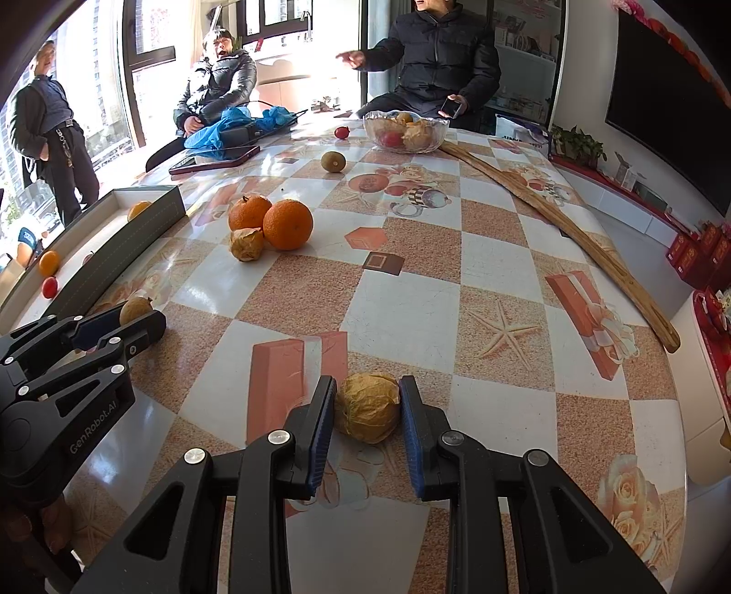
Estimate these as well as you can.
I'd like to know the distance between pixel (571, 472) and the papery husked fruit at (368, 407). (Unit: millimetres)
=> 108
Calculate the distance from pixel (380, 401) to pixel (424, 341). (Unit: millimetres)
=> 54
